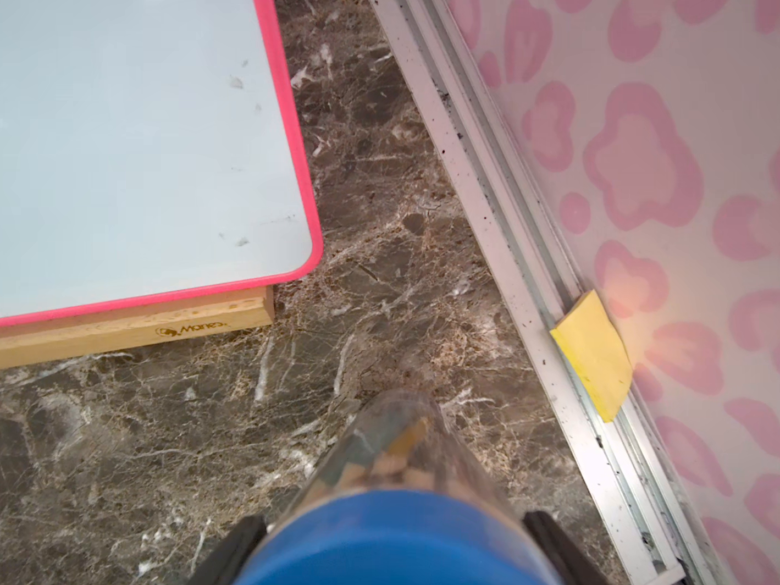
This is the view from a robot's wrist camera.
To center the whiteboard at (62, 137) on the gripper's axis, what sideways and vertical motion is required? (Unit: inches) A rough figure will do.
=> left: 5 in and up: 3 in
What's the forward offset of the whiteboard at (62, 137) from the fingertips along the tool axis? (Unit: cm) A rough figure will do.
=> 8 cm
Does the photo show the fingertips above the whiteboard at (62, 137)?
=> no
